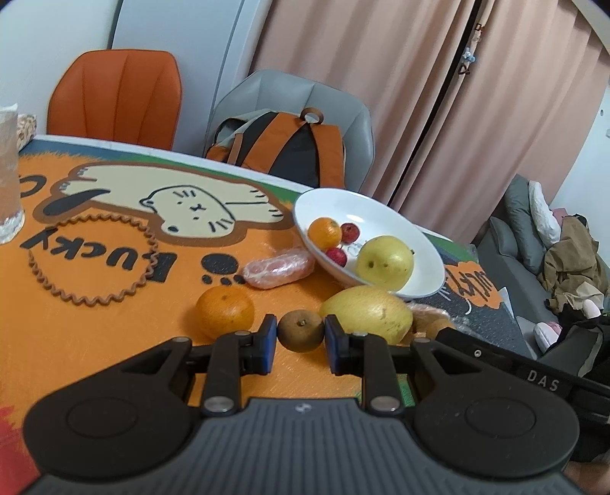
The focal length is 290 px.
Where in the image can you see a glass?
[10,179]

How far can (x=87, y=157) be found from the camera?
1.113 ft

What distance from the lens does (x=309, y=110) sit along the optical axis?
66.1cm

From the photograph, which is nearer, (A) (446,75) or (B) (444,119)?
(A) (446,75)

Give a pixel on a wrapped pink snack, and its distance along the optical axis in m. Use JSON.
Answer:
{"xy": [278, 268], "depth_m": 0.259}

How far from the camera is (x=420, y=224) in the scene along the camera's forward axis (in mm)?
1770

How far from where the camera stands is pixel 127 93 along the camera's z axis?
2.313ft

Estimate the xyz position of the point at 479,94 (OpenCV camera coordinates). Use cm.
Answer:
(101.6, -91.0, 119.5)

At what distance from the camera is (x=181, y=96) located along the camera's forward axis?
30.04 inches

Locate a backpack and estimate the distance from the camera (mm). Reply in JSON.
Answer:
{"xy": [282, 144], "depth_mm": 665}

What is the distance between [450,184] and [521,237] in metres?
0.693

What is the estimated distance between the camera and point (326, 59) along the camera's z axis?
118.0 centimetres

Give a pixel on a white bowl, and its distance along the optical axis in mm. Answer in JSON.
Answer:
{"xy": [381, 216], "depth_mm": 410}

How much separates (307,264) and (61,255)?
249mm

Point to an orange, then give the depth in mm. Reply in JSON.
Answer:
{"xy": [225, 310], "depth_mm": 190}

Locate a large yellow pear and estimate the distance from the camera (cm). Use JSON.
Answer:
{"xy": [368, 312], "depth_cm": 20.2}

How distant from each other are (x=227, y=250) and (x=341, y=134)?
0.603 metres

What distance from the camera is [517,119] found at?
50.31 inches

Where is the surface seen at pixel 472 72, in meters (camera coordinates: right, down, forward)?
(0.939, -1.000, 1.114)

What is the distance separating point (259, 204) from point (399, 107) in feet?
4.313

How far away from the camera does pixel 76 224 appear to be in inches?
9.28

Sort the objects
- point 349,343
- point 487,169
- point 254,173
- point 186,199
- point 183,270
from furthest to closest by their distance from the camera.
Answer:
point 487,169
point 254,173
point 186,199
point 183,270
point 349,343

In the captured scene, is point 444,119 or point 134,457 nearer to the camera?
point 134,457
